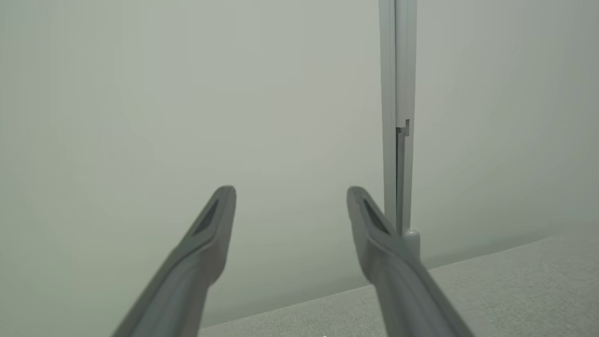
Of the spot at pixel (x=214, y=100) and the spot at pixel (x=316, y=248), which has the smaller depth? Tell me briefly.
The spot at pixel (x=214, y=100) is nearer the lens.
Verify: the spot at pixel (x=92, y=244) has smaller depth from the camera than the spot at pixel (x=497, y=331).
no
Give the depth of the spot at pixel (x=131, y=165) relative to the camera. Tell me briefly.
The spot at pixel (x=131, y=165) sits about 52.0 centimetres away.
